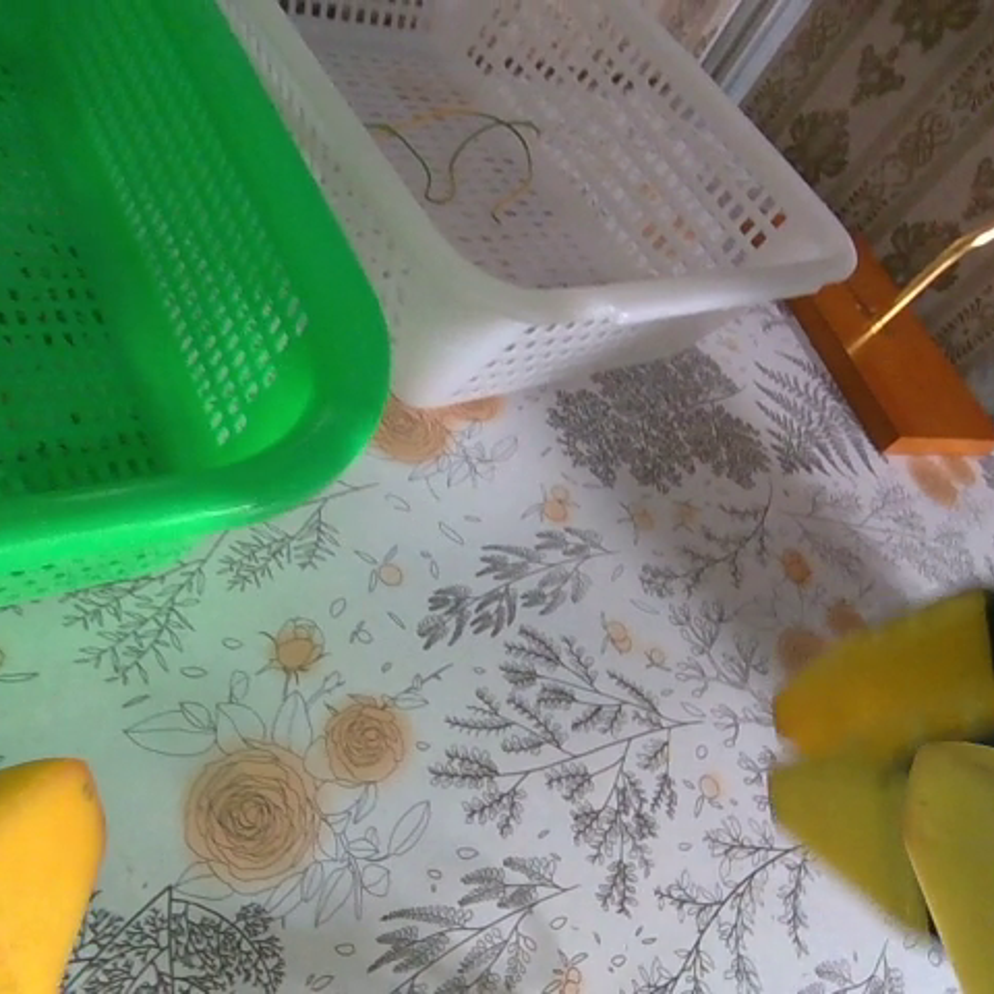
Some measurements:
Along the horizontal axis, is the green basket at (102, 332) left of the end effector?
Yes
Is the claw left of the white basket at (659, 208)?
Yes
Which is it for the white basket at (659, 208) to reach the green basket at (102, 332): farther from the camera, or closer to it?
Closer
